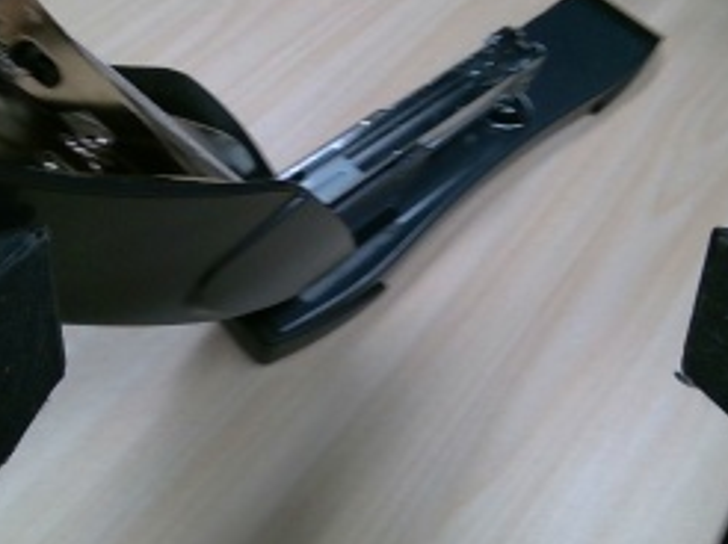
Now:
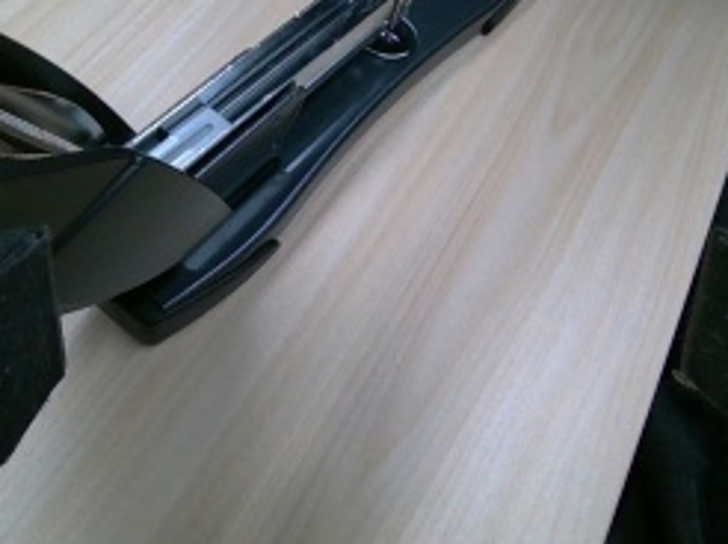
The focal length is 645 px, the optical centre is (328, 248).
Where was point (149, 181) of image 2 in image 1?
[306, 213]
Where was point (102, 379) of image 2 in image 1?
[217, 390]
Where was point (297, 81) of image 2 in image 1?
[421, 141]
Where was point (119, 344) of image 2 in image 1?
[235, 360]
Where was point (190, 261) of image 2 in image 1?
[307, 293]
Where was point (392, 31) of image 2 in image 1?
[509, 104]
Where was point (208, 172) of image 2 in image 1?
[340, 214]
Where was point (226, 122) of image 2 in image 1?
[358, 171]
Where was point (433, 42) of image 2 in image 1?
[544, 118]
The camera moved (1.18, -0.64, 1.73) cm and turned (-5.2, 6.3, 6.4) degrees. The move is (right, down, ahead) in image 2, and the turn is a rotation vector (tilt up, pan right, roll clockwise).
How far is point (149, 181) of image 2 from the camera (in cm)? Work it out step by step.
Match in image 1: (306, 213)
Lens distortion: small
With the camera's turn undone = (306, 213) rotated by (5.2, -6.3, -6.4) degrees = (227, 160)
Shift in x = 227 − 149 = 78 px
Pixels from centre = 227 − 328 = -101 px
Depth = (focal length × move right − pixels from centre × move ahead) ÷ shift = (645 × 1.18 − (-101) × 1.73) ÷ 78 = (761.1 − (-174.73)) ÷ 78 = 935.83 ÷ 78 = 12.0 cm
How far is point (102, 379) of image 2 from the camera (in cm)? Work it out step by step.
Match in image 1: (217, 390)
Lens distortion: small
With the camera's turn undone = (217, 390) rotated by (5.2, -6.3, -6.4) degrees = (158, 348)
Shift in x = 158 − 102 = 56 px
Pixels from centre = 158 − 328 = -170 px
Depth = (focal length × move right − pixels from centre × move ahead) ÷ shift = (645 × 1.18 − (-170) × 1.73) ÷ 56 = (761.1 − (-294.1)) ÷ 56 = 1055.2 ÷ 56 = 18.8 cm
